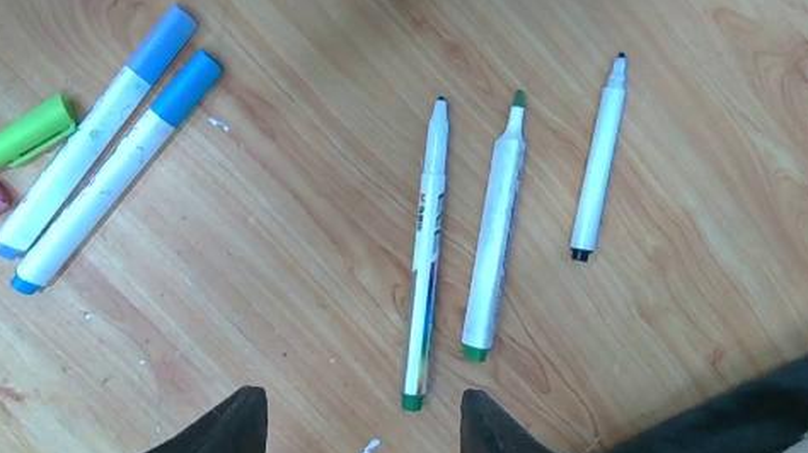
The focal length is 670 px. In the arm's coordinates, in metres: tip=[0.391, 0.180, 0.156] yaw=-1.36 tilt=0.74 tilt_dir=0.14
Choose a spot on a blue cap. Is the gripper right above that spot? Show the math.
Blue cap: at (169, 34)
Going straight down, the gripper lands at: (355, 322)
Error right in the image: about -0.071 m
Error up in the image: about 0.114 m
Image right, in the arm's axes = (cos(yaw), sin(yaw)) = (cos(-1.36), sin(-1.36)) = (0.209, -0.978)
Image up, in the arm's axes = (-sin(yaw), cos(yaw)) = (0.978, 0.209)
Move = error right * image right + error up * image up = -0.071 * (0.209, -0.978) + 0.114 * (0.978, 0.209) = (0.097, 0.093) m
Target = tip + move = (0.391, 0.180) + (0.097, 0.093) = (0.488, 0.273) m
Distance to move = sqrt(0.097^2 + 0.093^2) = 0.134 m
Lined up (within 0.02 m)? 0.134 >= 0.02, so no
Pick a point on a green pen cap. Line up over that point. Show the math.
Green pen cap: at (48, 123)
Going straight down, the gripper lands at: (355, 322)
Error right in the image: about -0.119 m
Error up in the image: about 0.081 m
Image right, in the arm's axes = (cos(yaw), sin(yaw)) = (cos(-1.36), sin(-1.36)) = (0.209, -0.978)
Image up, in the arm's axes = (-sin(yaw), cos(yaw)) = (0.978, 0.209)
Move = error right * image right + error up * image up = -0.119 * (0.209, -0.978) + 0.081 * (0.978, 0.209) = (0.054, 0.133) m
Target = tip + move = (0.391, 0.180) + (0.054, 0.133) = (0.445, 0.313) m
Distance to move = sqrt(0.054^2 + 0.133^2) = 0.144 m
Lined up already (within 0.02 m)? 0.144 >= 0.02, so no
